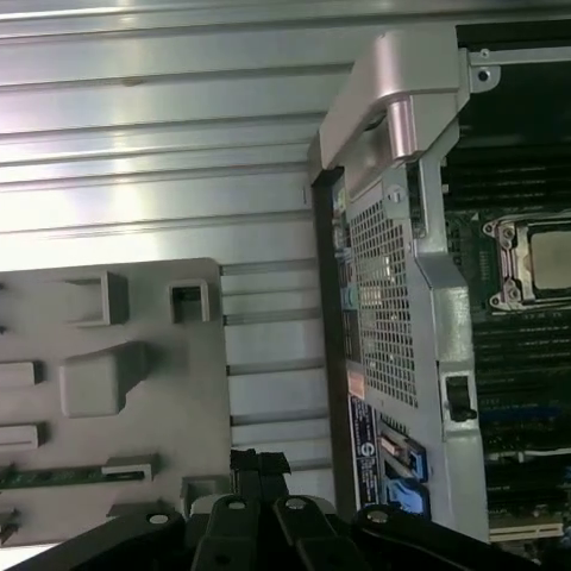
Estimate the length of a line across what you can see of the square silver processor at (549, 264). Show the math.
Physical size ≈ 7.2 cm
Edges: (545, 214), (553, 307)
Size in the image = √((553 - 545)² + (307 - 214)²) = 93 px
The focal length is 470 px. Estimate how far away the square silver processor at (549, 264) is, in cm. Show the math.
Depth = focal length × physical size / size in the image = 470 × 7.2 / 93 = 36.4 cm
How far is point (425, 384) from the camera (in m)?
0.221
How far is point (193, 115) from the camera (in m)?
0.379
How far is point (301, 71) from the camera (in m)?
0.382
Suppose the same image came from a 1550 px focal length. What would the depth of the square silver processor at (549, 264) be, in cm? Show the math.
Depth = focal length × physical size / size in the image = 1550 × 7.2 / 93 = 120.0 cm
